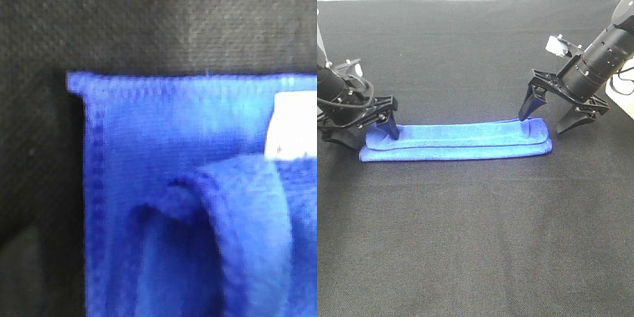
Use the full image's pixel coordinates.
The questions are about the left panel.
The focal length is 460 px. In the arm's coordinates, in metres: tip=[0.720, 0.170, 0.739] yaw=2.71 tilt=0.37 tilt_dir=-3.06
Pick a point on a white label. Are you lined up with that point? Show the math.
White label: pixel (307, 123)
Where the gripper would land: (182, 257)
Error right in the picture ≈ 0.041 m
Error up in the picture ≈ 0.032 m
Picture right, in the arm's axes = (cos(yaw), sin(yaw)) = (cos(2.71), sin(2.71)) = (-0.908, 0.418)
Picture up, in the arm's axes = (-sin(yaw), cos(yaw)) = (-0.418, -0.908)
Move = error right × picture right + error up × picture up = 0.041 × (-0.908, 0.418) + 0.032 × (-0.418, -0.908) = (-0.051, -0.012) m
Goal = tip + move = (0.720, 0.170) + (-0.051, -0.012) = (0.669, 0.158) m
Length of the move = √((-0.051)² + (-0.012)²) = 0.052 m
Lined up (within 0.02 m)? 0.052 ≥ 0.02, so no
